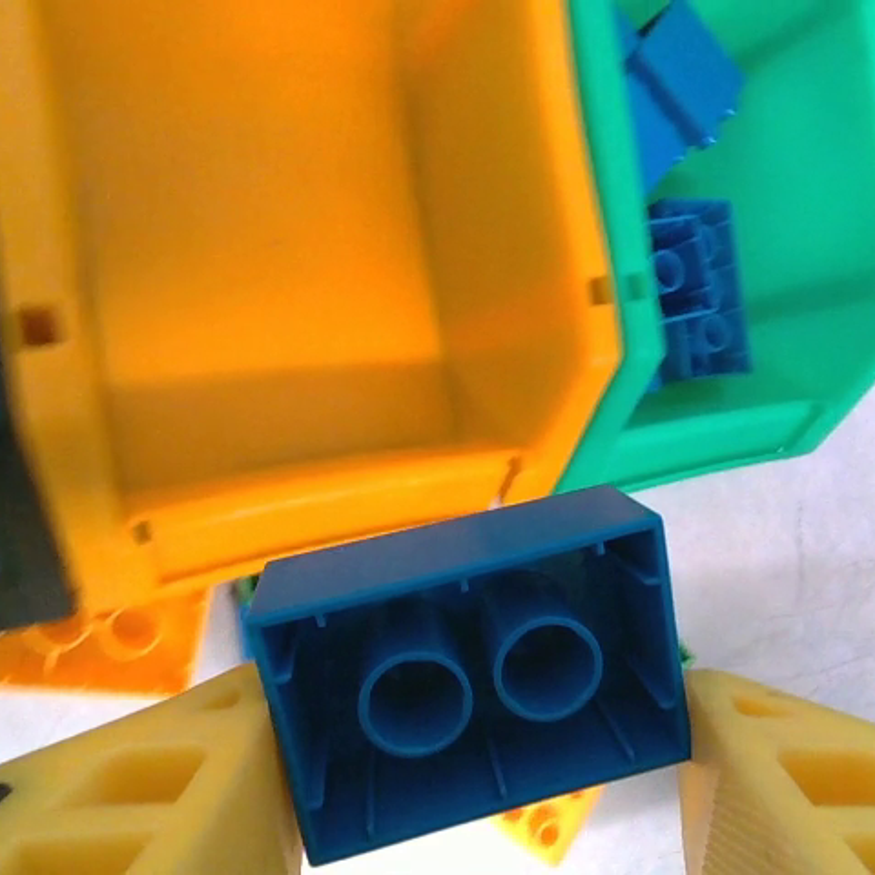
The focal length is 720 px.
Prompt: To make 'the blue lego located at <547, 606> is ___ the camera than the orange lego located at <139, 651>' true, which would you put in the blank, farther from or closer to?
Response: closer to

Prompt: If you're looking at the orange lego located at <139, 651> in the image and want to look at the blue lego located at <547, 606> next, which way do you shift your gaze, left or right?
Response: right

Prompt: If a depth map placed the orange lego located at <139, 651> at the distance where the blue lego located at <547, 606> really is, would the mapped distance for the orange lego located at <139, 651> be too low or too high?
Response: too low

Prompt: Does nudging the blue lego located at <547, 606> toward the right edge of the picture mean closing in on the orange lego located at <139, 651> sideways?
Response: no

